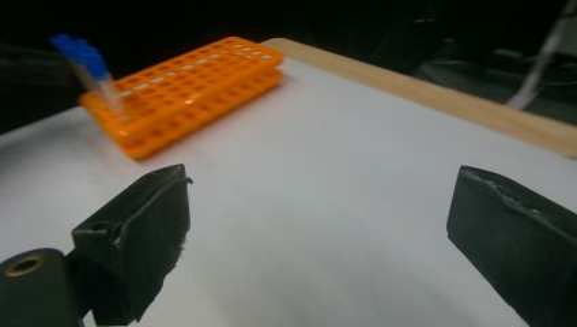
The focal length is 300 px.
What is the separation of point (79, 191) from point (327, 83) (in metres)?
0.340

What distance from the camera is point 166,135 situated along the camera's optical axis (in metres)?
0.339

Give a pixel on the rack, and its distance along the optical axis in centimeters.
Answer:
(184,85), 36.6 centimeters

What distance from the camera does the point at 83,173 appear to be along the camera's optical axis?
1.084 ft

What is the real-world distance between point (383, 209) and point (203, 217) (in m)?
0.164

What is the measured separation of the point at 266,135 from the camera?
0.357 m

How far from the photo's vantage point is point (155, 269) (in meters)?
0.073

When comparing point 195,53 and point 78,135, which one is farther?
point 195,53

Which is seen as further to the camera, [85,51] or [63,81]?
[63,81]

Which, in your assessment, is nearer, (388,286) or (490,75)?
(388,286)

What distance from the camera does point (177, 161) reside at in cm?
33.4

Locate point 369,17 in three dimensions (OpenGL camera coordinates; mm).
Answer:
(383, 685, -1382)

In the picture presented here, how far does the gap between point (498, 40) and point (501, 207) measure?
1668 millimetres

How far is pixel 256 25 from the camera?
1411 millimetres

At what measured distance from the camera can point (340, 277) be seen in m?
0.222

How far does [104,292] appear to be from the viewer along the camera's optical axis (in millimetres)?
61

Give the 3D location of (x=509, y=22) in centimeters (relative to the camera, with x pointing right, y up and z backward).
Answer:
(97.3, 61.6, -128.8)

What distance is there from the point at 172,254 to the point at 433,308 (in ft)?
0.631
